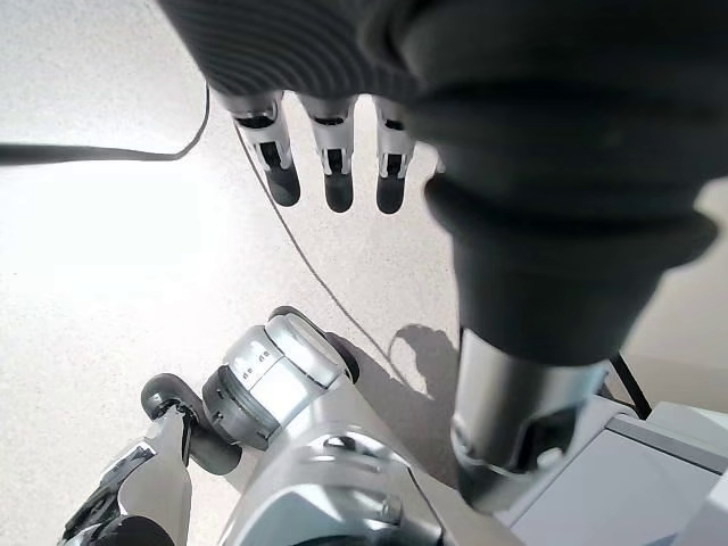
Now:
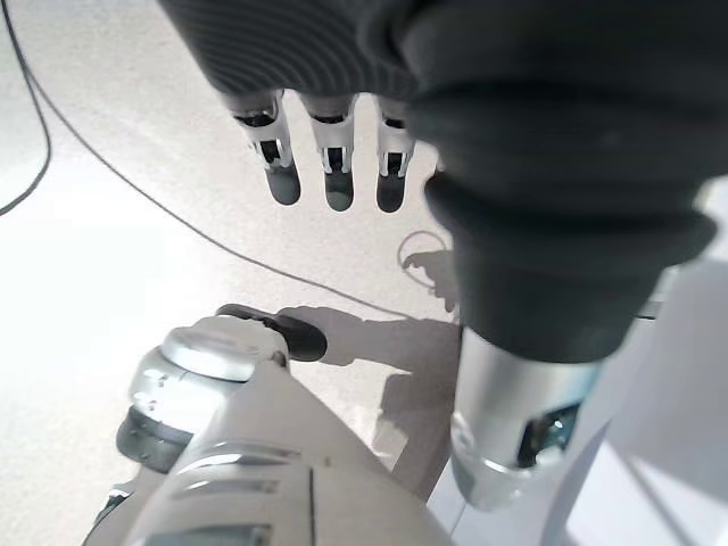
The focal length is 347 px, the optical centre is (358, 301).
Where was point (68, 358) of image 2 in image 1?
[136, 301]
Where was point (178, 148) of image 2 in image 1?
[301, 164]
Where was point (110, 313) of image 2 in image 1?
[189, 275]
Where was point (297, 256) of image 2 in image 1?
[362, 287]
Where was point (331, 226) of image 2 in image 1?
[401, 272]
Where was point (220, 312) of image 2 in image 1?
[278, 310]
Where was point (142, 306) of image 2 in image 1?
[217, 280]
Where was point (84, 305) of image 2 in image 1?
[171, 260]
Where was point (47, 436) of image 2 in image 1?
[84, 362]
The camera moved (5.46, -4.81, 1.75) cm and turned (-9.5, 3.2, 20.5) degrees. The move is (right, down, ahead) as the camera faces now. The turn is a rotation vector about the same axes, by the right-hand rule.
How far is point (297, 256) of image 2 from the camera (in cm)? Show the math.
Same point in image 1: (362, 287)
Lens distortion: small
Corrected for the turn = (362, 287) rotated by (9.5, -3.2, -20.5) degrees = (327, 233)
Shift in x = 327 − 297 = 30 px
Pixels from centre = 327 − 358 = -31 px
Depth = (focal length × move right − pixels from centre × move ahead) / shift = (347 × 5.46 − (-31) × 1.75) / 30 = (1894.62 − (-54.25)) / 30 = 1948.87 / 30 = 65.0 cm
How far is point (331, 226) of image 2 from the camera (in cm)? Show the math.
Same point in image 1: (401, 272)
Lens distortion: small
Corrected for the turn = (401, 272) rotated by (9.5, -3.2, -20.5) degrees = (359, 204)
Shift in x = 359 − 331 = 28 px
Pixels from centre = 359 − 358 = 1 px
Depth = (focal length × move right − pixels from centre × move ahead) / shift = (347 × 5.46 − 1 × 1.75) / 28 = (1894.62 − 1.75) / 28 = 1892.87 / 28 = 67.6 cm
